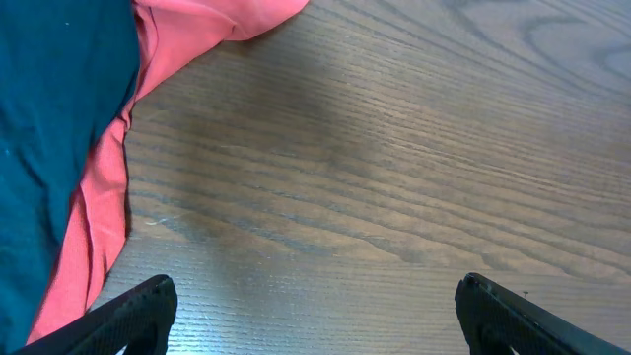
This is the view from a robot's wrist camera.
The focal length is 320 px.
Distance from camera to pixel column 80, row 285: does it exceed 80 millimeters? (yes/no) Yes.
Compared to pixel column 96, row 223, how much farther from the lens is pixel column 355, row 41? Roughly 89 millimeters.
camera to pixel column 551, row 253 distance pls Roughly 299 millimeters.
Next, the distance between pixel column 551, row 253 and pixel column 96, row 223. Roughly 371 millimeters.
